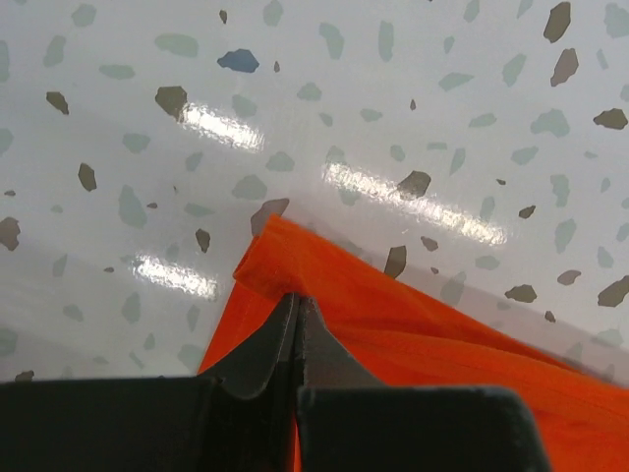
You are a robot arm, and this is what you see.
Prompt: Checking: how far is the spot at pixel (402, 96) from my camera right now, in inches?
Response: roughly 7.8 inches

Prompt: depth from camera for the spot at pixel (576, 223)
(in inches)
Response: roughly 8.5 inches

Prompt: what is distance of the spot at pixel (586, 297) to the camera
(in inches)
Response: roughly 8.8 inches

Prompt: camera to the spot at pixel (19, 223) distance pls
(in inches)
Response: roughly 7.7 inches

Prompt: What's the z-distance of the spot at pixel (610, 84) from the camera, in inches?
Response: roughly 8.1 inches

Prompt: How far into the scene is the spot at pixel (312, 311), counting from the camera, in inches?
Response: roughly 4.8 inches

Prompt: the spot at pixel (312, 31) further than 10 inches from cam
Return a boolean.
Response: false

